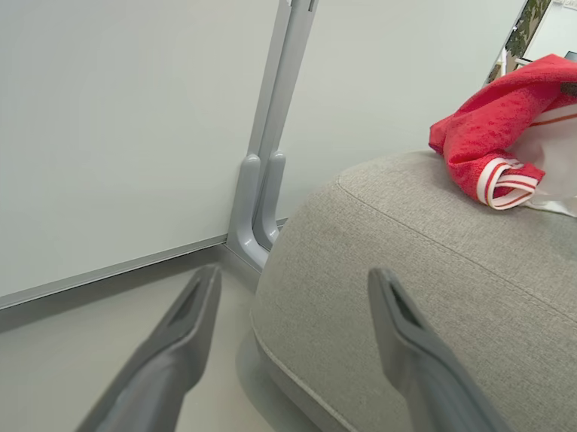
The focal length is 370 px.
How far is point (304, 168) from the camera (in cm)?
76.9
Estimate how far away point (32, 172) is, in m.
0.392
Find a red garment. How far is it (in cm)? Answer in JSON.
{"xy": [472, 138], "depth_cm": 34.0}
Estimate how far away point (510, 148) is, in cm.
35.9
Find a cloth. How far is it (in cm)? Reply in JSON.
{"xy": [526, 136], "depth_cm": 34.7}
